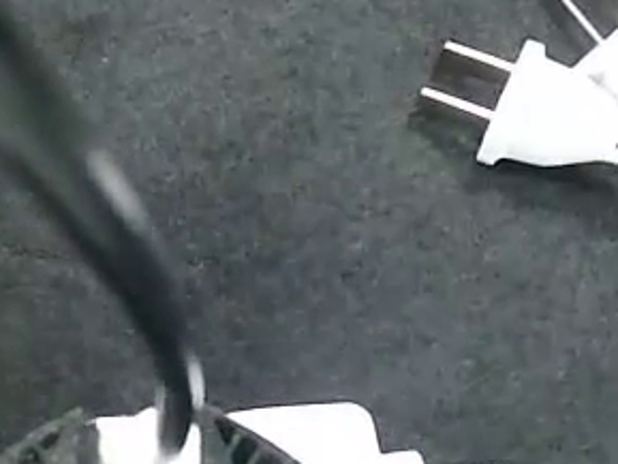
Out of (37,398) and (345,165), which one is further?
(345,165)

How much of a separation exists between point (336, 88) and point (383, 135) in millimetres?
14

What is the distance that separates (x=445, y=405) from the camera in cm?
18.0

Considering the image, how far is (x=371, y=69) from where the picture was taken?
0.203 metres

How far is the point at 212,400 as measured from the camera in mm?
171

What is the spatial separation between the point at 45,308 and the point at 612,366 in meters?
0.107

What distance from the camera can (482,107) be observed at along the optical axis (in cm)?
20.1

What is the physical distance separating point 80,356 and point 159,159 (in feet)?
0.137

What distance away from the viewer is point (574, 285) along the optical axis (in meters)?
0.195

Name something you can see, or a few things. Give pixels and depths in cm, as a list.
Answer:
- white corded block (336, 454): 14.5 cm

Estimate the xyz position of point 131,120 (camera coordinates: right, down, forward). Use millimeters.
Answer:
(-34, -22, 189)

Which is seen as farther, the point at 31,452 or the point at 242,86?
the point at 242,86

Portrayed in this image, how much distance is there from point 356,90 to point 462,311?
0.049 metres

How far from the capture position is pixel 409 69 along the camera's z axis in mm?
205

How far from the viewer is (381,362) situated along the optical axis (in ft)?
0.593

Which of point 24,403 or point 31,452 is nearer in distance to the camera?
point 31,452

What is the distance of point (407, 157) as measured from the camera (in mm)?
198

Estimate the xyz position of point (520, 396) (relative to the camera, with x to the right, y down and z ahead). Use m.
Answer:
(0.039, 0.031, 0.184)
